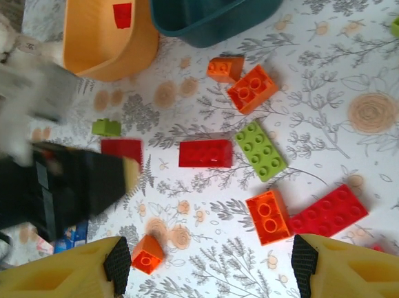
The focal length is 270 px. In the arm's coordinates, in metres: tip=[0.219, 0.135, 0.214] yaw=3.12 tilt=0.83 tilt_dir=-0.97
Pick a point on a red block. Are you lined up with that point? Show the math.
Red block: at (123, 150)
Going straight down, the gripper lands at: (316, 216)
Offset right in the image ≈ -0.153 m
Offset up in the image ≈ 0.064 m
Image right, in the arm's axes = (cos(yaw), sin(yaw)) = (cos(3.12), sin(3.12)) = (-1.000, 0.022)
Image up, in the arm's axes = (-sin(yaw), cos(yaw)) = (-0.022, -1.000)
Move = offset right * image right + offset up * image up = -0.153 * (-1.000, 0.022) + 0.064 * (-0.022, -1.000) = (0.152, -0.067) m
Target = tip + move = (0.219, 0.135) + (0.152, -0.067) = (0.371, 0.068) m
Distance to move = sqrt(0.152^2 + (-0.067)^2) = 0.166 m
Lined up (within 0.02 m)? 0.166 >= 0.02, so no
